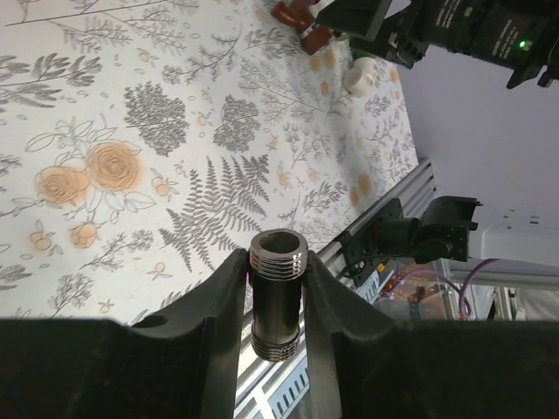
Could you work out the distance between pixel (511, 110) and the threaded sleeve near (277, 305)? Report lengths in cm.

It's about 71.5 cm.

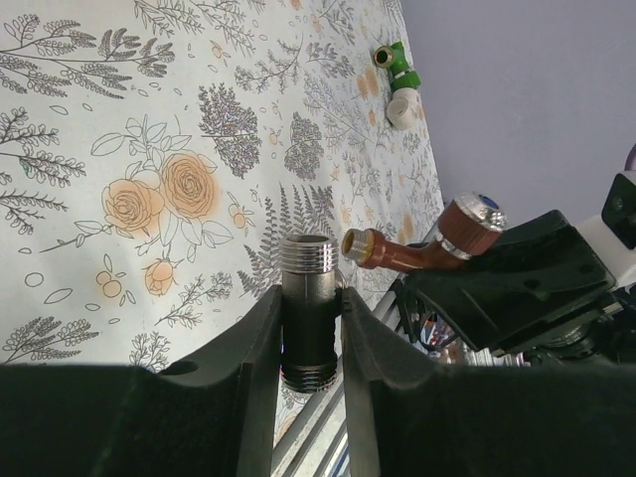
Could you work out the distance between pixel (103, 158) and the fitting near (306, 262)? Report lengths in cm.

It's about 12.5 cm.

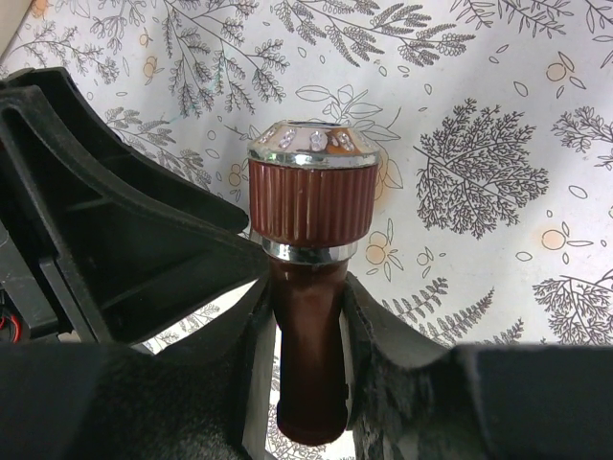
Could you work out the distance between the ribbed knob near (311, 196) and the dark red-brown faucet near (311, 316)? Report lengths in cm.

It's about 3.8 cm.

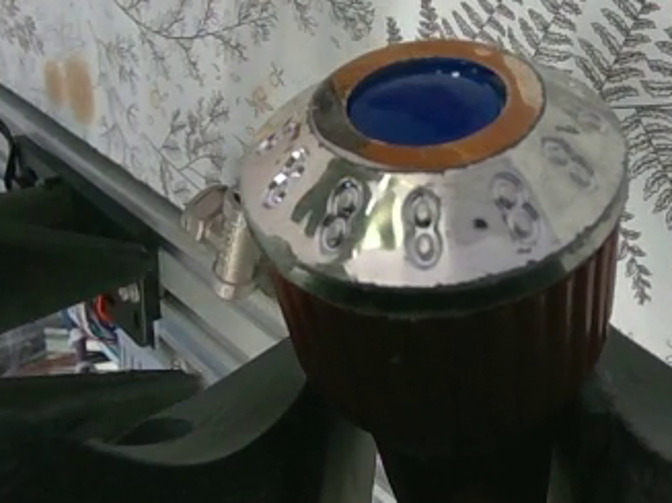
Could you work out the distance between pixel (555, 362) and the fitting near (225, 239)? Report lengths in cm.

It's about 27.5 cm.

